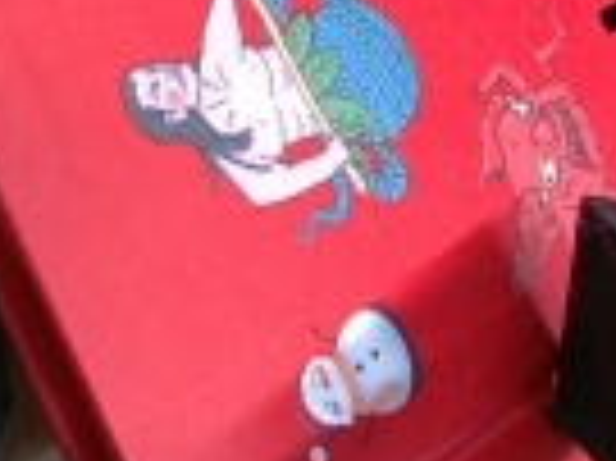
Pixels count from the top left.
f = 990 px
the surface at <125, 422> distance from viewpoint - 0.08 m.
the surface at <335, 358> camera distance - 0.09 m.
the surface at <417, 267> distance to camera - 0.10 m.
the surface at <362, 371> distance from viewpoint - 0.10 m.
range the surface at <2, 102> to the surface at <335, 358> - 0.04 m.
